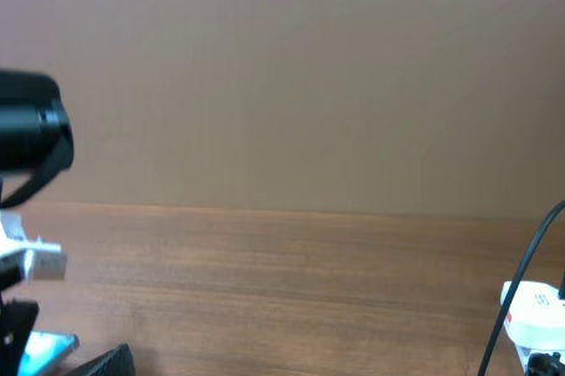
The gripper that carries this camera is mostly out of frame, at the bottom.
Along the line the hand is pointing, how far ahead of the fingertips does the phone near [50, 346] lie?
I'd say 7.5 inches.
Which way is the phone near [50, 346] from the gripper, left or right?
Left, as far as I can tell.
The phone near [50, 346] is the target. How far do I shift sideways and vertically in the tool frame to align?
Move 9.3 inches left and 6.5 inches down.
